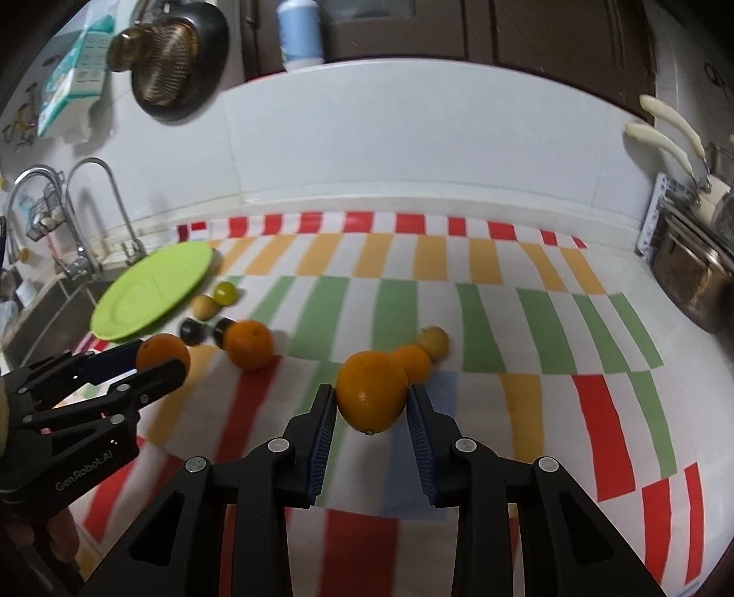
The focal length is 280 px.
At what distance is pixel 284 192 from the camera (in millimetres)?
404

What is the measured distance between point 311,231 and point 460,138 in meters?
0.253

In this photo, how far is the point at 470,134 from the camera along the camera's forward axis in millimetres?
311

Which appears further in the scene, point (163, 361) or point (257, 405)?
point (257, 405)

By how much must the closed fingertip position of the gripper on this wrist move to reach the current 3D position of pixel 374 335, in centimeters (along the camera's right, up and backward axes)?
(0.1, 2.0, -10.9)

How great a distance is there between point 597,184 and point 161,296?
26.20 inches

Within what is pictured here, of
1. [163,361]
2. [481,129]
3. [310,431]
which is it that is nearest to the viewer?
[310,431]

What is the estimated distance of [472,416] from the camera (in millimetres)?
175

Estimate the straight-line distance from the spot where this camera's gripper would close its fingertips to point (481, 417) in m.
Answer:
0.092

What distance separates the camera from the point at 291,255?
35.0cm

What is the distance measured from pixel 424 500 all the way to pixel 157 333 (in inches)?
12.28

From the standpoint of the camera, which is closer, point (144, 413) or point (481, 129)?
point (144, 413)

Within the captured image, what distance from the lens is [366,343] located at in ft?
0.761

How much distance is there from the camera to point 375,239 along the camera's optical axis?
36.6cm

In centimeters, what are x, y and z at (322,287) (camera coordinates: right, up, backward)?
(-5.2, 3.0, -29.4)

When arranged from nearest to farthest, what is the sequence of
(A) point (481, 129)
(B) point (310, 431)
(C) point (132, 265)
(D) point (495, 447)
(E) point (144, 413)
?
(B) point (310, 431) < (D) point (495, 447) < (E) point (144, 413) < (A) point (481, 129) < (C) point (132, 265)

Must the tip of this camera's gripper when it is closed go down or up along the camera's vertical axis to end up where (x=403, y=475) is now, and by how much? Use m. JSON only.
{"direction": "down", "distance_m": 0.059}

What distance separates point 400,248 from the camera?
0.344 meters

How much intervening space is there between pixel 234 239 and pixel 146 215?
0.958 feet

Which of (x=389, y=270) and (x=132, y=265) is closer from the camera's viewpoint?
(x=389, y=270)

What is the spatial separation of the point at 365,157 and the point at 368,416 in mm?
364

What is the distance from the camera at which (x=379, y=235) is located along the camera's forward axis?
1.222ft

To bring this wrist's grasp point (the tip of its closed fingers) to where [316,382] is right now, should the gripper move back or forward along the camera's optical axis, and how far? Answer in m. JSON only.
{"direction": "forward", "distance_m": 0.076}

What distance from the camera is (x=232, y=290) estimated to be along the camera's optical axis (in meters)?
0.275

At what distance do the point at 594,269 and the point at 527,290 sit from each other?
141mm

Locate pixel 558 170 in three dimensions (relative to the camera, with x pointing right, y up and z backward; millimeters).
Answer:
(280, 217, -312)

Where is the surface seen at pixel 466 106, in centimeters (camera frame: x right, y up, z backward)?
(12.7, 27.7, -28.4)
